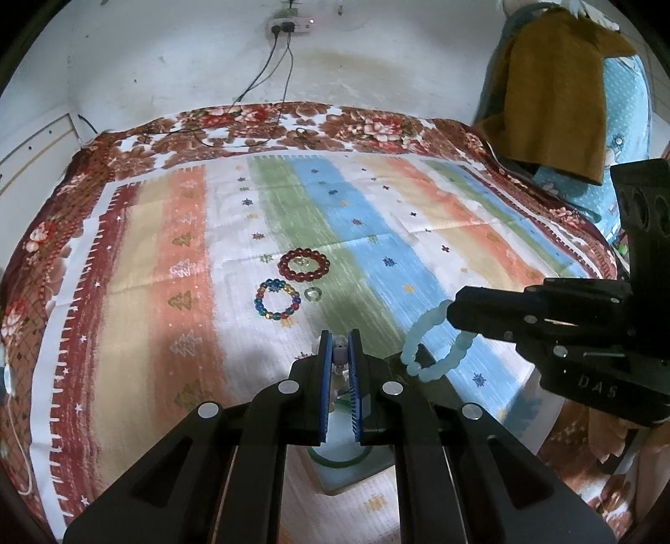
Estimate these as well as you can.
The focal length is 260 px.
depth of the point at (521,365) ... 11.9 in.
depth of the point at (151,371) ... 8.6 in.
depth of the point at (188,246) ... 14.5 in.
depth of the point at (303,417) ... 2.7 in.
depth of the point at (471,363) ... 11.8 in.
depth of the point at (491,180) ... 36.1 in.
